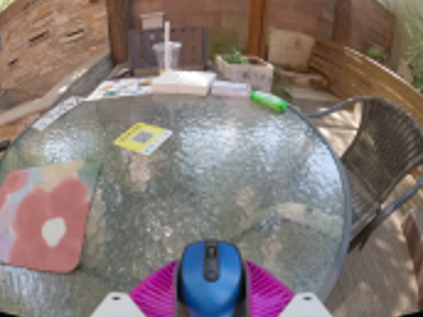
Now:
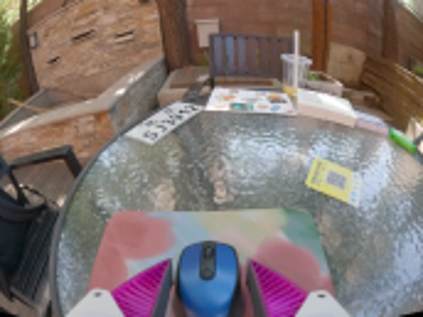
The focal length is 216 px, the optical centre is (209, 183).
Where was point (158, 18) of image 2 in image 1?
[106, 15]
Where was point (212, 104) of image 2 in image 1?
[93, 95]
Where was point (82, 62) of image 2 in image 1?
[37, 62]
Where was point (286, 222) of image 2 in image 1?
[83, 167]
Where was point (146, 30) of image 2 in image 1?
[94, 28]
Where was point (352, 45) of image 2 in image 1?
[300, 31]
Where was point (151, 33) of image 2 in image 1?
[98, 30]
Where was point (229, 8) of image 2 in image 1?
[175, 1]
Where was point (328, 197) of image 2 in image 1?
[125, 150]
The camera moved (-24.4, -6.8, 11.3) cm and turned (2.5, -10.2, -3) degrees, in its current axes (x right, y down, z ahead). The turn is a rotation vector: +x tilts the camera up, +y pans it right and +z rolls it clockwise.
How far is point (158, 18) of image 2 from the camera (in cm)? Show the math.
Match in image 1: (106, 15)
Lens distortion: too large to triangulate
Depth by eye: about 225.6 cm
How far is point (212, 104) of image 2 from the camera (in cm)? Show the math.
Match in image 1: (93, 95)
Lens distortion: too large to triangulate
Depth by eye: about 49.6 cm
